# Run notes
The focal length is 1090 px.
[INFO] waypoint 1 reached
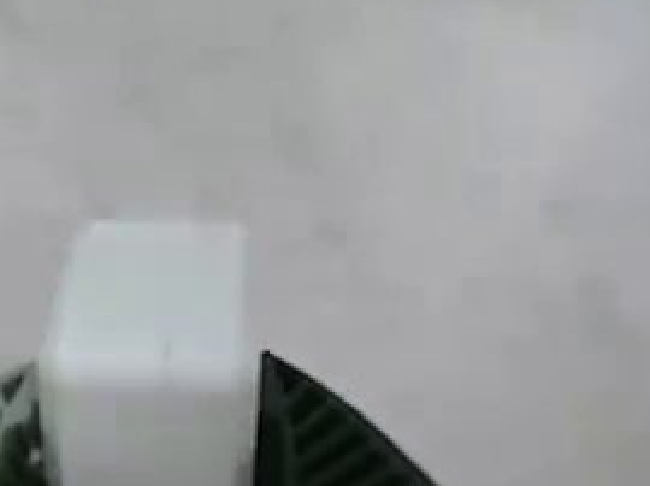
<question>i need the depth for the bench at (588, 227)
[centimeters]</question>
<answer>15.8</answer>
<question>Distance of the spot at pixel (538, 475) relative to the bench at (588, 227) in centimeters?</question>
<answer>3.6</answer>
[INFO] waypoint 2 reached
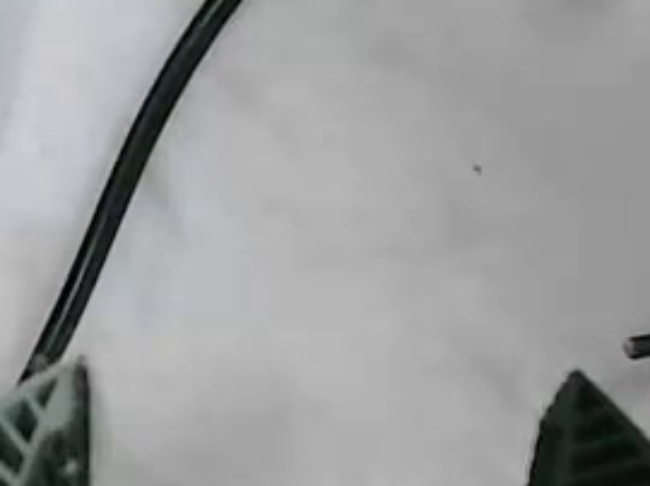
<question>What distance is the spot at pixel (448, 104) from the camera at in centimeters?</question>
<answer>17.0</answer>
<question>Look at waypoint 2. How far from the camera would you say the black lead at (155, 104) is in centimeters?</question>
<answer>16.0</answer>
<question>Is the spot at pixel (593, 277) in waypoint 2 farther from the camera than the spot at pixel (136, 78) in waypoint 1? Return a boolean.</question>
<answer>true</answer>
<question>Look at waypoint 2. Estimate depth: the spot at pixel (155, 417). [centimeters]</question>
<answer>15.8</answer>
